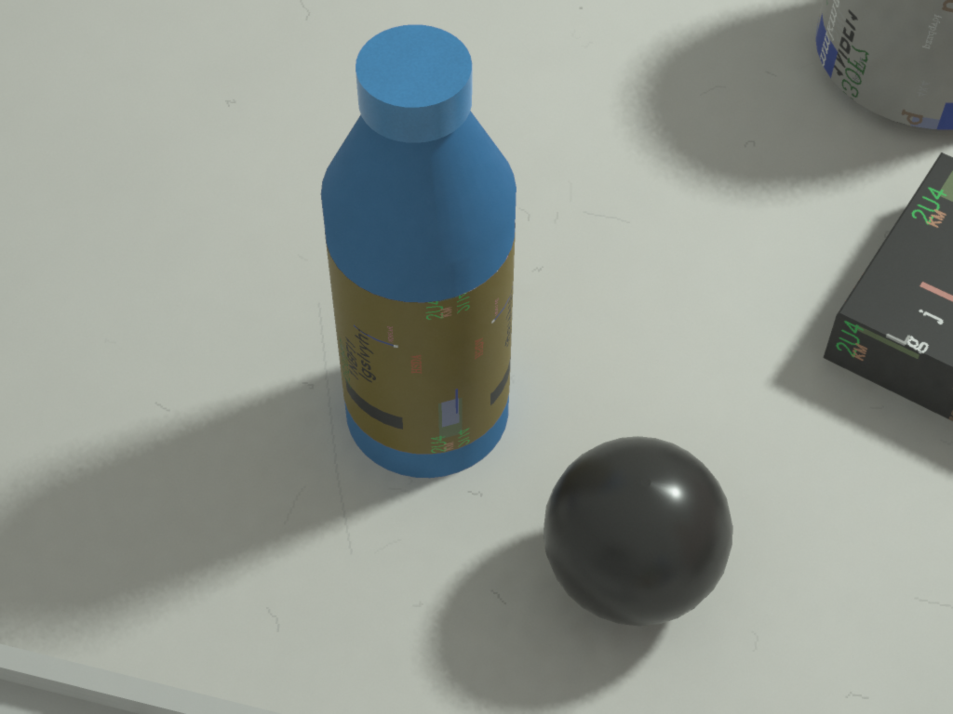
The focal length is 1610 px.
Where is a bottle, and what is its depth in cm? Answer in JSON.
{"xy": [421, 259], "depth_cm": 43.6}
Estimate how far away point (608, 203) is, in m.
0.597
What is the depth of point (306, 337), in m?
0.561
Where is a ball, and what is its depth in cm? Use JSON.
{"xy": [637, 531], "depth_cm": 45.7}
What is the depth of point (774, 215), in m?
0.594
